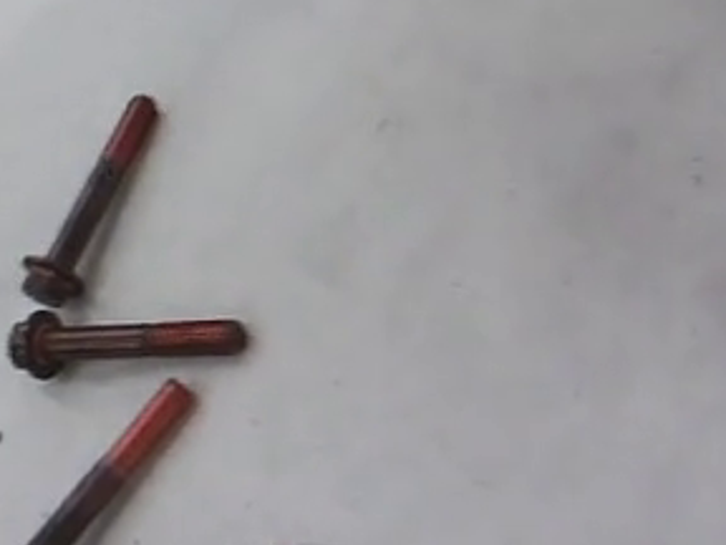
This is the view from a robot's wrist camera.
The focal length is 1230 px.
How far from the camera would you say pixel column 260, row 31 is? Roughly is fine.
~15 in
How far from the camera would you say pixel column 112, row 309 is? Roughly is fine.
~14 in
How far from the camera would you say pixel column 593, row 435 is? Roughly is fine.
~11 in
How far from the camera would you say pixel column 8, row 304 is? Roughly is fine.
~15 in
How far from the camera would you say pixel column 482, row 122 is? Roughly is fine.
~13 in
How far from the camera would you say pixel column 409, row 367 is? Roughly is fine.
~12 in
